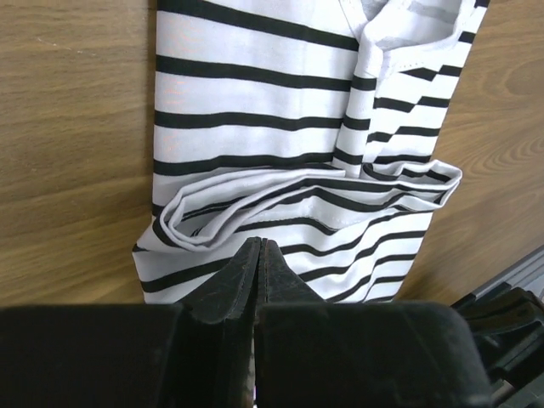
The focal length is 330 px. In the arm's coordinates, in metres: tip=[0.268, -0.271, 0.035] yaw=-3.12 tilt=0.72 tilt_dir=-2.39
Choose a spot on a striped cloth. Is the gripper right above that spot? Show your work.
Striped cloth: pixel (301, 110)
Spot straight below the gripper: (246, 232)
Gap right in the image: about 0.032 m
Gap up in the image: about 0.054 m
Image right, in the arm's axes = (cos(yaw), sin(yaw)) = (cos(-3.12), sin(-3.12)) = (-1.000, -0.022)
Image up, in the arm's axes = (-sin(yaw), cos(yaw)) = (0.022, -1.000)
Move = gap right * image right + gap up * image up = 0.032 * (-1.000, -0.022) + 0.054 * (0.022, -1.000) = (-0.031, -0.055) m
Goal = tip + move = (0.268, -0.271) + (-0.031, -0.055) = (0.237, -0.326) m
Distance to move = sqrt((-0.031)^2 + (-0.055)^2) = 0.063 m
Lined up (within 0.02 m)? 0.063 >= 0.02, so no
